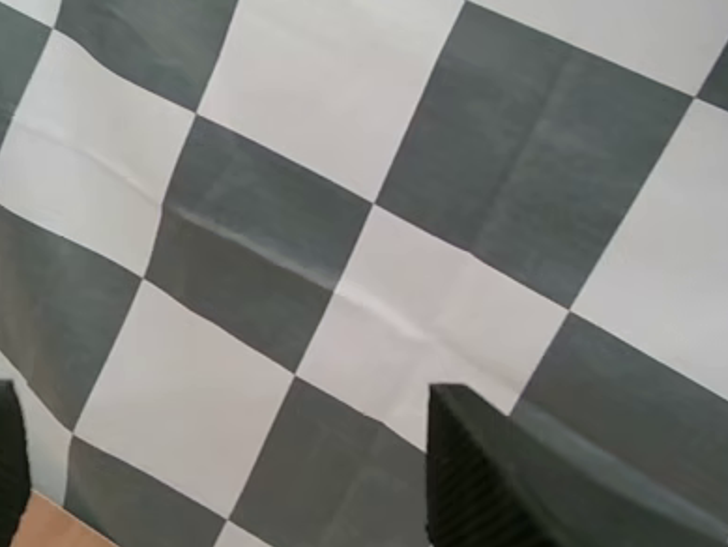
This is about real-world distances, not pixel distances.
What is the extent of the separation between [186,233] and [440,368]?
22.5 centimetres

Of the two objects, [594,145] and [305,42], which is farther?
[305,42]

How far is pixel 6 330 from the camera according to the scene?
668 mm

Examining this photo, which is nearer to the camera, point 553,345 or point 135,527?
point 553,345

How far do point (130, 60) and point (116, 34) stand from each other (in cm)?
2.3

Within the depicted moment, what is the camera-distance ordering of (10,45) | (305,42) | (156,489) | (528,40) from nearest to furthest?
(528,40) < (305,42) < (10,45) < (156,489)

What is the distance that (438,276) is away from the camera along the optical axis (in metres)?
0.519

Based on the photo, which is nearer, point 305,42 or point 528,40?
point 528,40

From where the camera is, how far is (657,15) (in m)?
0.431

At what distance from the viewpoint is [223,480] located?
62.8 centimetres

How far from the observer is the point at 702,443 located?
1.592ft

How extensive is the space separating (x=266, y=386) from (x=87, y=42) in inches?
12.28

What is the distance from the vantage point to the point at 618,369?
491 mm

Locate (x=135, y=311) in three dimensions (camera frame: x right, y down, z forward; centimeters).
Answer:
(-19.5, 3.3, 61.1)

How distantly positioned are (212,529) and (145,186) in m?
0.303

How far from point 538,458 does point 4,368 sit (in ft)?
2.295

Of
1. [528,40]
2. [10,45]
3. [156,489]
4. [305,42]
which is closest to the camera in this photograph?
[528,40]

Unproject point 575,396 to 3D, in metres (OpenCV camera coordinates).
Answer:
(0.141, 0.081, 0.506)

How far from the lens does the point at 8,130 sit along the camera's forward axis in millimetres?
596

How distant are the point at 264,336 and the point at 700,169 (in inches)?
13.05

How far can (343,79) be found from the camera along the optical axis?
49.8cm

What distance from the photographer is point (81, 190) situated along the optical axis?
0.590m

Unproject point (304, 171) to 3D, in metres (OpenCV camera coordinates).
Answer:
(-0.045, -0.075, 0.529)
